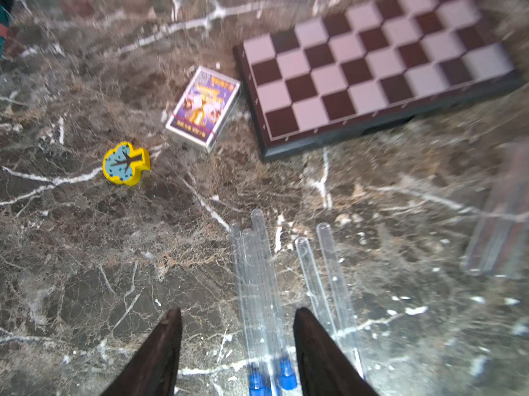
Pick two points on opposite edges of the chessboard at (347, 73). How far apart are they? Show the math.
Actual size ≈ 27.5 cm
Edges: (249, 103), (490, 30)
Size in the image = √((490 - 249)² + (103 - 30)²) = 252 px
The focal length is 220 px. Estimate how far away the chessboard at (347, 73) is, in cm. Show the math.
Depth = focal length · actual size / size in the image = 220 · 27.5 / 252 = 24.0 cm
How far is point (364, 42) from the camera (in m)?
0.257
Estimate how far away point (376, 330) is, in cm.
21.7
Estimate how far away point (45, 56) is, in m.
0.343
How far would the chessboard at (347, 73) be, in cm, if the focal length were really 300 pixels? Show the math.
Depth = focal length · actual size / size in the image = 300 · 27.5 / 252 = 32.7 cm
